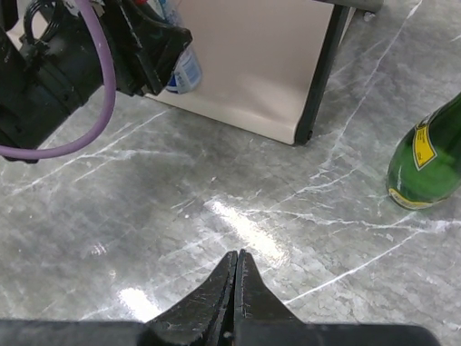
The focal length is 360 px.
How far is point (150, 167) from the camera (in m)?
0.453
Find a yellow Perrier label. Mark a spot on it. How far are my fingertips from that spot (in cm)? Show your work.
Where the fingertips would meet: at (238, 260), depth: about 14.9 cm
Yellow Perrier label: at (424, 152), depth: about 29.5 cm
Forward = object depth - fingertip depth = 29.5 - 14.9 = 14.6 cm
Right of the fingertips: about 14.9 cm
Down from the fingertips: about -7.1 cm
Distance = sqrt(forward^2 + right^2 + down^2) = sqrt(14.6^2 + 14.9^2 + (-7.1)^2) = 22.0 cm
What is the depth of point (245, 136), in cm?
44.7
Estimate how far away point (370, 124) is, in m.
0.429
